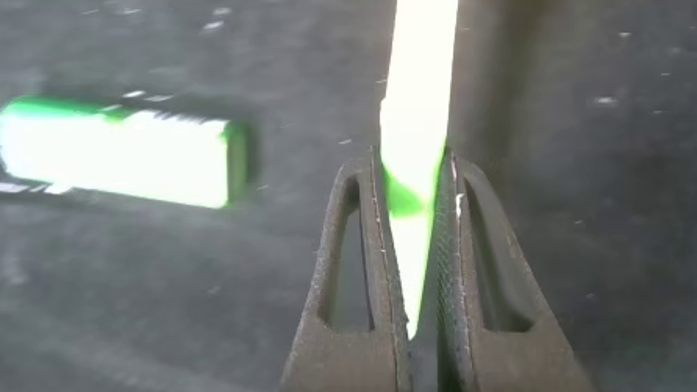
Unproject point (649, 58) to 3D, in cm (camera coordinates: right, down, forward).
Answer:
(9.3, -4.3, 15.2)

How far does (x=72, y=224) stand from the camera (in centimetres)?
22.3

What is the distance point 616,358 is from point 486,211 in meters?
0.152

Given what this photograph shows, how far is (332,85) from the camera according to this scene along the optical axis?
174 millimetres

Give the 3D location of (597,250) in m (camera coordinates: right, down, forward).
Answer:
(0.094, 0.021, 0.187)

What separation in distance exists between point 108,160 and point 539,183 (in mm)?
154

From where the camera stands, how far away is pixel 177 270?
0.226 meters

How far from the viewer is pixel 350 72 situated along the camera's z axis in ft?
0.561

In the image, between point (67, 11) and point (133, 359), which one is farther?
point (133, 359)

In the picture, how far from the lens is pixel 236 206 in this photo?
20.5 centimetres

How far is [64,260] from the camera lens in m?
0.233

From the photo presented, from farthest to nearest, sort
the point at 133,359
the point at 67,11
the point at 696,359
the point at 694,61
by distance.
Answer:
the point at 133,359
the point at 696,359
the point at 67,11
the point at 694,61

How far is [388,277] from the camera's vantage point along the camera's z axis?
0.090 m

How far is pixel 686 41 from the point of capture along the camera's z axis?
0.148 metres

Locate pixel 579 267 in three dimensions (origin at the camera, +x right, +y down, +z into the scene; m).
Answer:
(0.089, 0.028, 0.193)

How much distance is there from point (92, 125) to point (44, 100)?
2.7cm

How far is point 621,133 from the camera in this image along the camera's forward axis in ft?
0.541

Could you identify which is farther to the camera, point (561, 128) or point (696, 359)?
point (696, 359)

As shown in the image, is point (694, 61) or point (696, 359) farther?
point (696, 359)

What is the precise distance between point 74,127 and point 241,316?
106mm

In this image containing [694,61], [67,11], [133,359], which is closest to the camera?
[694,61]

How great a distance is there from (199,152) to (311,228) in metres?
0.054

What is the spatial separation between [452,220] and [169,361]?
20.4 cm
